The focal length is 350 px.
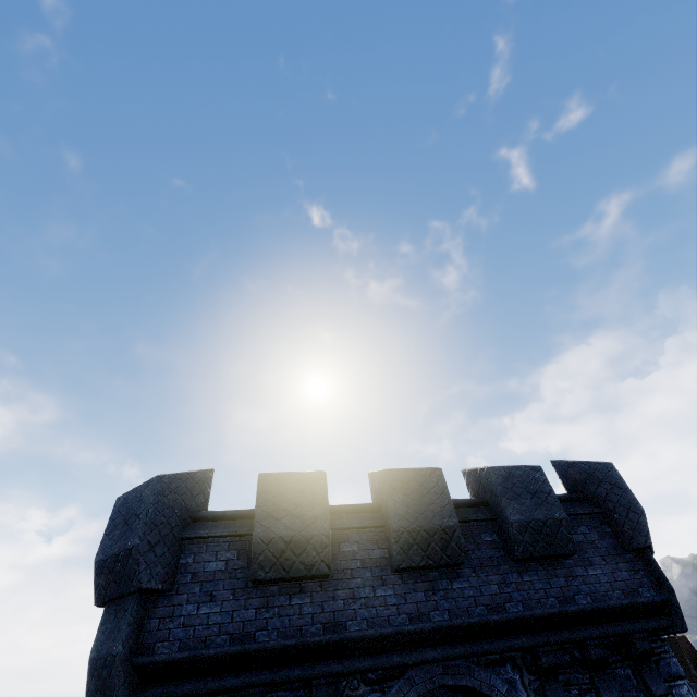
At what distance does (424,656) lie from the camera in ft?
19.0

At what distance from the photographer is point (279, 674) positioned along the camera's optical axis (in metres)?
5.36

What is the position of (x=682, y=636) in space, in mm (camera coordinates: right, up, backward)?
(34631, -29885, -36156)

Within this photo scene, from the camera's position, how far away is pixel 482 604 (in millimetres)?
6395

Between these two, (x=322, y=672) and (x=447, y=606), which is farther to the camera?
(x=447, y=606)

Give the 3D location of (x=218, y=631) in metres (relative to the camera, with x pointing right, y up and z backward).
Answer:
(-2.08, -4.51, -5.56)

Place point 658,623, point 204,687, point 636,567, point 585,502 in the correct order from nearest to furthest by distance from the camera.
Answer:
point 204,687 < point 658,623 < point 636,567 < point 585,502

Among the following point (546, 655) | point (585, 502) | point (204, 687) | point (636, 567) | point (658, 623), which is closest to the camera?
point (204, 687)

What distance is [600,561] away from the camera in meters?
7.29

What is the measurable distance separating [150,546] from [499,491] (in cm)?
679

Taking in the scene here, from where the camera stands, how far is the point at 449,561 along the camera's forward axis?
6.56 m

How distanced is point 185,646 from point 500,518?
6.16m

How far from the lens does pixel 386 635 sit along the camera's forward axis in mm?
5832

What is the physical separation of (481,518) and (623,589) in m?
2.94

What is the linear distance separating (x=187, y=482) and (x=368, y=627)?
4.23m

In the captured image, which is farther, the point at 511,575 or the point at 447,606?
the point at 511,575

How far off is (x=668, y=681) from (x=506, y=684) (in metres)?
3.21

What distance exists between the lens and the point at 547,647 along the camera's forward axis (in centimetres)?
619

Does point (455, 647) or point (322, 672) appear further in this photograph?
point (455, 647)

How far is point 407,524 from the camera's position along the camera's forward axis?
668 centimetres

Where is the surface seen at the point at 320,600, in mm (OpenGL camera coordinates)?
(-482, -4380, -6055)

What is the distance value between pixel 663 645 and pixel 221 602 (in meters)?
8.53

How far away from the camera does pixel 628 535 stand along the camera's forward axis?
7.59 m
